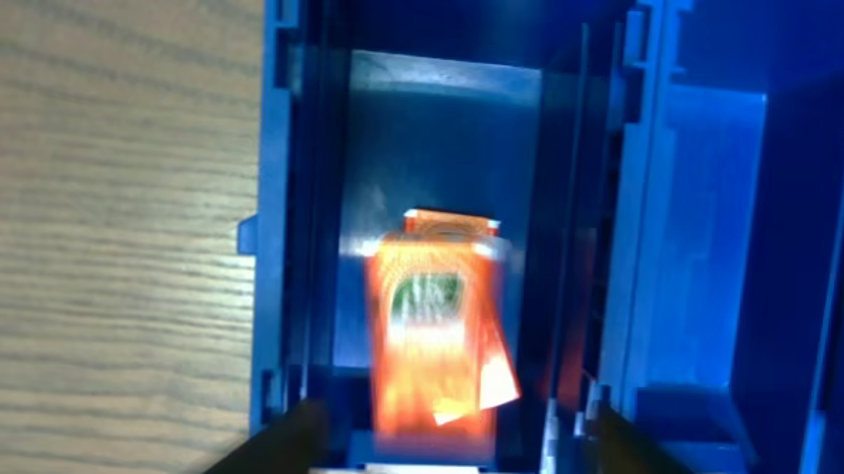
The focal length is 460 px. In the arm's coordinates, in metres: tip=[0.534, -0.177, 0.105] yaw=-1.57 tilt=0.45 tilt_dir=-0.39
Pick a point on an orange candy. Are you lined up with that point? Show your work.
Orange candy: at (433, 342)
Going straight down, the gripper lands at: (427, 358)
Error right in the picture ≈ 0.002 m
Error up in the picture ≈ 0.006 m
Picture right, in the arm's axes = (cos(yaw), sin(yaw)) = (cos(-1.57), sin(-1.57)) = (0.001, -1.000)
Picture up, in the arm's axes = (-sin(yaw), cos(yaw)) = (1.000, 0.001)
Move = error right × picture right + error up × picture up = 0.002 × (0.001, -1.000) + 0.006 × (1.000, 0.001) = (0.006, -0.002) m
Target = tip + move = (0.534, -0.177) + (0.006, -0.002) = (0.540, -0.179) m
Length of the move = √(0.006² + (-0.002)²) = 0.006 m
Lined up (within 0.02 m)? 0.006 < 0.02, so yes
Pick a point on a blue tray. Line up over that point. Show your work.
Blue tray: at (285, 214)
Going straight down, the gripper lands at: (427, 358)
Error right in the picture ≈ -0.036 m
Error up in the picture ≈ 0.045 m
Picture right, in the arm's axes = (cos(yaw), sin(yaw)) = (cos(-1.57), sin(-1.57)) = (0.001, -1.000)
Picture up, in the arm's axes = (-sin(yaw), cos(yaw)) = (1.000, 0.001)
Move = error right × picture right + error up × picture up = -0.036 × (0.001, -1.000) + 0.045 × (1.000, 0.001) = (0.045, 0.036) m
Target = tip + move = (0.534, -0.177) + (0.045, 0.036) = (0.579, -0.141) m
Length of the move = √(0.045² + 0.036²) = 0.058 m
Lined up already (within 0.02 m)? 0.058 ≥ 0.02, so no
